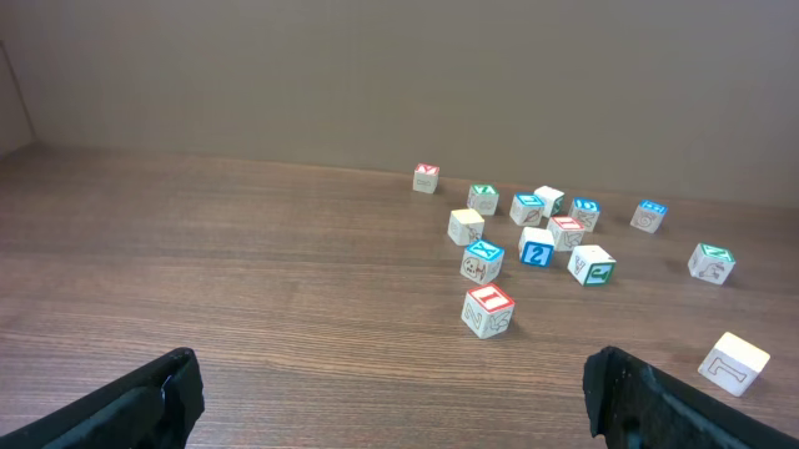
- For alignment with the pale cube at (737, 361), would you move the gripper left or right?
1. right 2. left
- 1
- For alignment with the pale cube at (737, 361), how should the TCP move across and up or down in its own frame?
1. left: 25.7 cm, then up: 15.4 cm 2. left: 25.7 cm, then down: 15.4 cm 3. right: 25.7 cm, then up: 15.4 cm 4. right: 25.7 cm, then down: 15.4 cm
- 4
